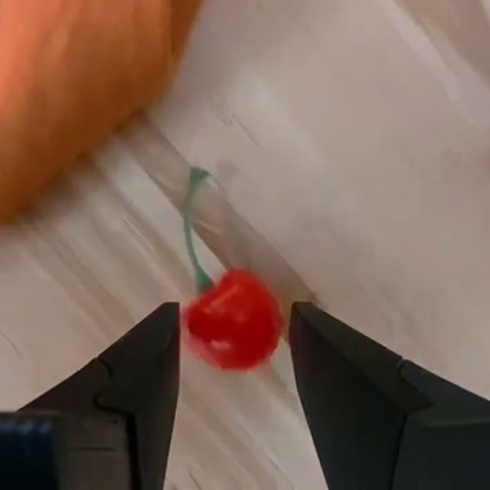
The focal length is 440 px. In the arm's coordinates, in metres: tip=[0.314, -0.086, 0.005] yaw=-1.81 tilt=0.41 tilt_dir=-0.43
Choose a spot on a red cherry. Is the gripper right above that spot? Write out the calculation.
Red cherry: pixel (232, 320)
Going straight down, the gripper lands at: (242, 324)
Offset right in the picture ≈ -0.002 m
Offset up in the picture ≈ 0.000 m
Picture right, in the arm's axes = (cos(yaw), sin(yaw)) = (cos(-1.81), sin(-1.81)) = (-0.237, -0.972)
Picture up, in the arm's axes = (-sin(yaw), cos(yaw)) = (0.972, -0.237)
Move = offset right × picture right + offset up × picture up = -0.002 × (-0.237, -0.972) + 0.000 × (0.972, -0.237) = (0.000, 0.002) m
Goal = tip + move = (0.314, -0.086) + (0.000, 0.002) = (0.314, -0.084) m
Length of the move = √(0.000² + 0.002²) = 0.002 m
Lined up (within 0.02 m)? 0.002 < 0.02, so yes
